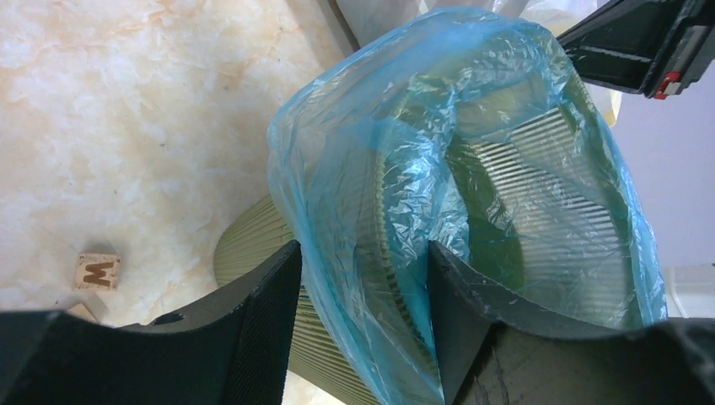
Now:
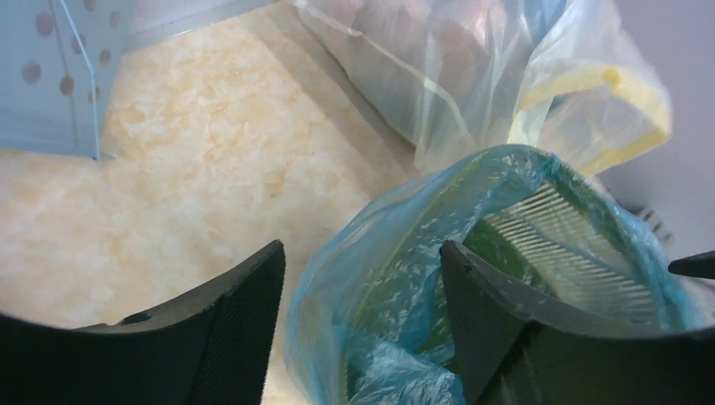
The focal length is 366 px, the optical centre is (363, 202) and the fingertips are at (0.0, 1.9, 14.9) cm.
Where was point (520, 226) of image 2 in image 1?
[501, 149]
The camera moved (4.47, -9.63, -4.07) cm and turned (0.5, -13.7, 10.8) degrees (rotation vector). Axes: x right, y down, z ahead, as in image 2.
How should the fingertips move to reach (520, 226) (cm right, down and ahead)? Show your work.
Match in image 1: (501, 149)
Lens distortion: small
Corrected for the turn = (501, 149) rotated by (-0.5, 13.7, -10.8) degrees = (598, 109)
Disparity in y = 109 − 226 = -117 px
Pixels from centre = 109 − 202 = -93 px
Depth = (focal length × move down − pixels from centre × move ahead) ÷ disparity = (366 × (-9.63) − (-93) × (-4.07)) ÷ (-117) = (-3524.58 − 378.51) ÷ (-117) = -3903.09 ÷ (-117) = 33.4 cm
Right of the camera = (x − centre x) × depth ÷ focal length = (520 − 363) × 33.4 ÷ 366 = 14.3 cm
Down from the camera = (y − centre y) × depth ÷ focal length = (226 − 202) × 33.4 ÷ 366 = 2.2 cm
Offset = (right, down, depth) − fingertips = (14.3, 2.2, 33.4) − (0.0, 1.9, 14.9) = (14.3, 0.3, 18.5) cm
If I closed now, would that point be between the fingertips? no
